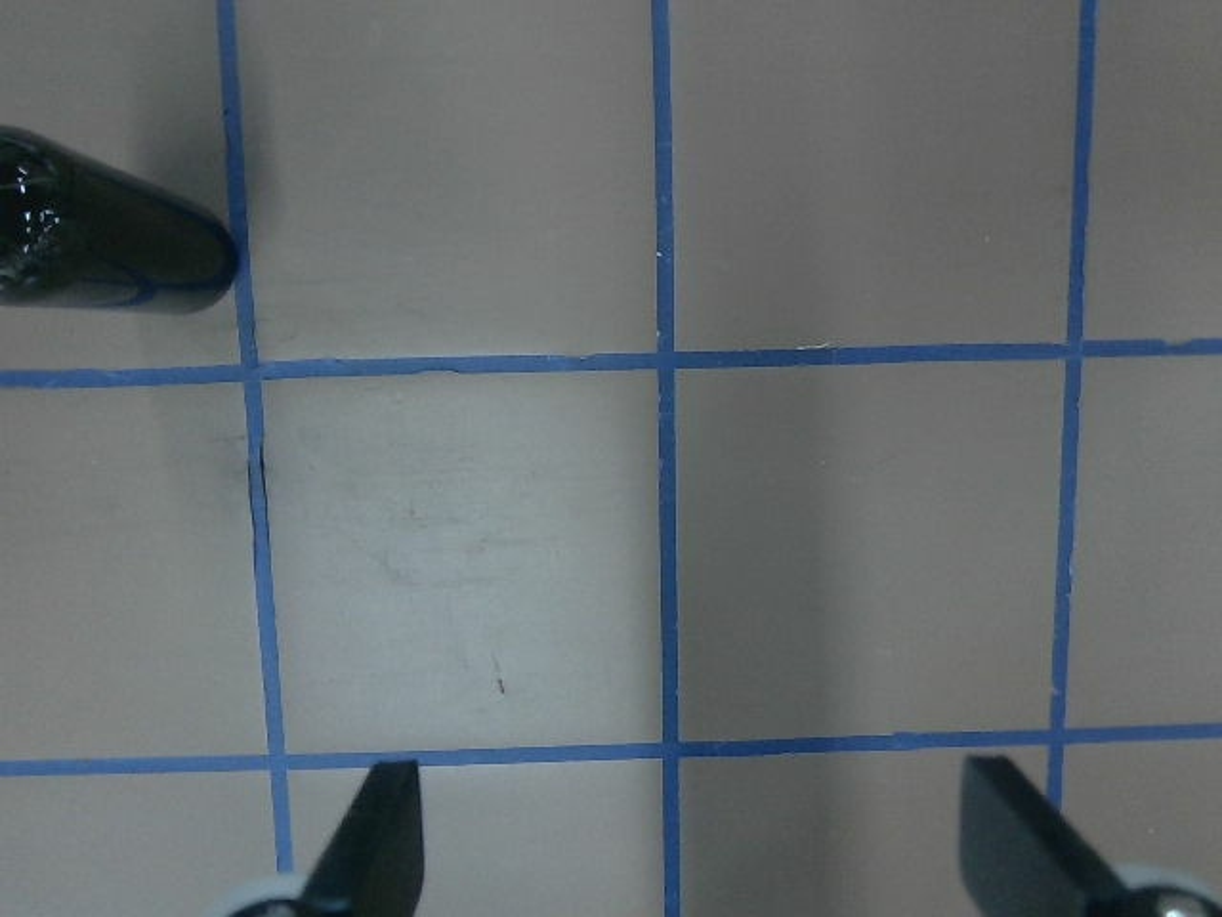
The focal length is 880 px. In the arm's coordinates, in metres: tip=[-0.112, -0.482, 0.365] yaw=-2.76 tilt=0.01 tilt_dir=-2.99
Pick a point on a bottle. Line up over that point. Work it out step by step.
Bottle: at (96, 237)
Where the gripper would land: (629, 492)
Error right in the picture ~ -0.225 m
Error up in the picture ~ 0.130 m
Picture right, in the arm's axes = (cos(yaw), sin(yaw)) = (cos(-2.76), sin(-2.76)) = (-0.928, -0.372)
Picture up, in the arm's axes = (-sin(yaw), cos(yaw)) = (0.372, -0.928)
Move = error right * picture right + error up * picture up = -0.225 * (-0.928, -0.372) + 0.130 * (0.372, -0.928) = (0.257, -0.037) m
New position = tip + move = (-0.112, -0.482) + (0.257, -0.037) = (0.145, -0.519) m
Length of the move = sqrt(0.257**2 + (-0.037)**2) = 0.260 m
Lined up to begin with (within 0.02 m)? 0.260 >= 0.02, so no
